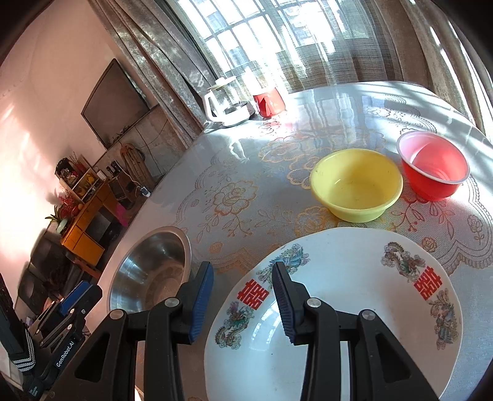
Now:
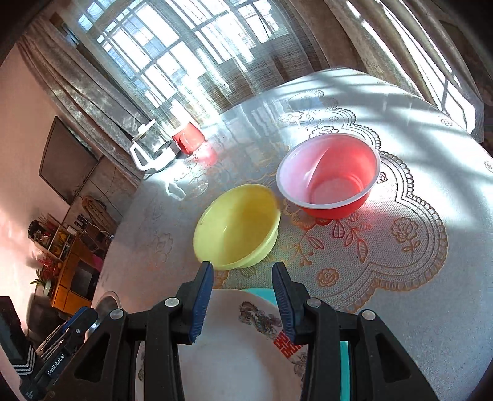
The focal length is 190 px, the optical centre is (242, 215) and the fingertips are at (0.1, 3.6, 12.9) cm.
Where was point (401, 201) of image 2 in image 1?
[472, 203]
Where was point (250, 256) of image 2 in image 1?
[373, 209]
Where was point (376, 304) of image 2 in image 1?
[459, 274]
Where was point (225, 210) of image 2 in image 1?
[336, 166]
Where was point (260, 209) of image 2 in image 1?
[369, 175]
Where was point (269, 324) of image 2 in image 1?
[413, 265]
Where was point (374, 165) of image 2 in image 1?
[464, 169]
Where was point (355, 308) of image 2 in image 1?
[448, 274]
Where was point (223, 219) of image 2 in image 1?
[334, 175]
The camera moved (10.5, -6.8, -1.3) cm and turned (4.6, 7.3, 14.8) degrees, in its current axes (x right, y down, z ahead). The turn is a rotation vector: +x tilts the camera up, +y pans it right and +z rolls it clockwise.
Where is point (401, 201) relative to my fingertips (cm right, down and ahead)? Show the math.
In image 1: (472, 203)
Lens distortion: too large to triangulate
Depth ≈ 15.6 cm
Right of the camera ≈ 17.7 cm
Down from the camera ≈ -1.6 cm
From the fingertips = (right, down, depth) - fingertips = (17.7, -1.6, 15.6) - (0.1, 3.6, 12.9) = (17.6, -5.2, 2.7) cm
Between the fingers? no
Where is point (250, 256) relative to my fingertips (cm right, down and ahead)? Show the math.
In image 1: (373, 209)
Lens distortion: too large to triangulate
Depth ≈ 17.5 cm
Right of the camera = (x - centre x) × depth / focal length = (250 - 242) × 17.5 / 190 = 0.7 cm
Down from the camera = (y - centre y) × depth / focal length = (256 - 215) × 17.5 / 190 = 3.8 cm
From the fingertips = (right, down, depth) - fingertips = (0.7, 3.8, 17.5) - (0.1, 3.6, 12.9) = (0.6, 0.2, 4.6) cm
Between the fingers? no
